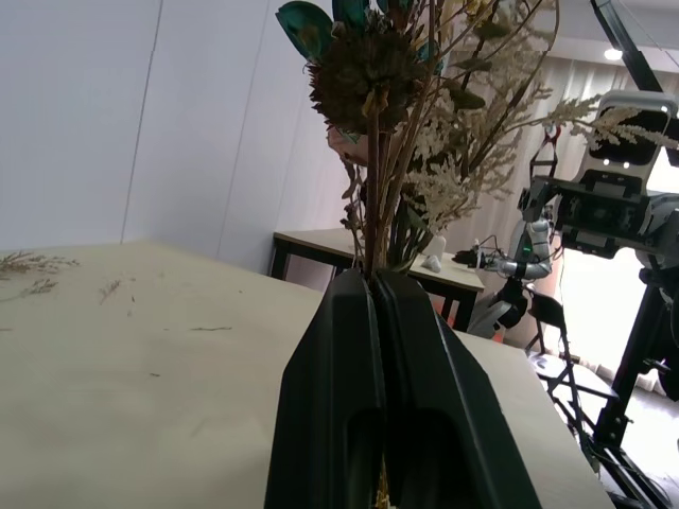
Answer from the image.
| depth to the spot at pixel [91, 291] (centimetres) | 55 |
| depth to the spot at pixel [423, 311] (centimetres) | 7 |
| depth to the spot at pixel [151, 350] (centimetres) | 43 |
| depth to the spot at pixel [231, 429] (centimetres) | 33 |
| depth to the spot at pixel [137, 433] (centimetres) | 30 |
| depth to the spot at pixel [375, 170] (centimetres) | 10 |
